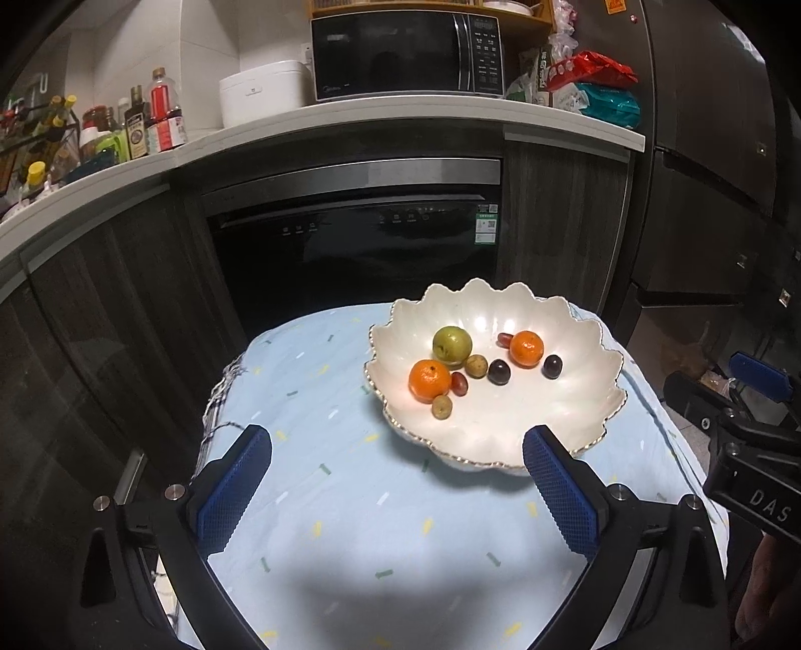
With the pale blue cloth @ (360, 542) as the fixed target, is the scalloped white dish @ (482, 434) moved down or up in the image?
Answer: Down.
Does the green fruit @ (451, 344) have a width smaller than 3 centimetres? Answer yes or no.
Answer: No.
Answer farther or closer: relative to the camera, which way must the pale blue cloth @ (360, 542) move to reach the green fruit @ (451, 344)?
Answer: Farther.
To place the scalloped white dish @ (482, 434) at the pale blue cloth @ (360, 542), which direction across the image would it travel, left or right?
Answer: Left.
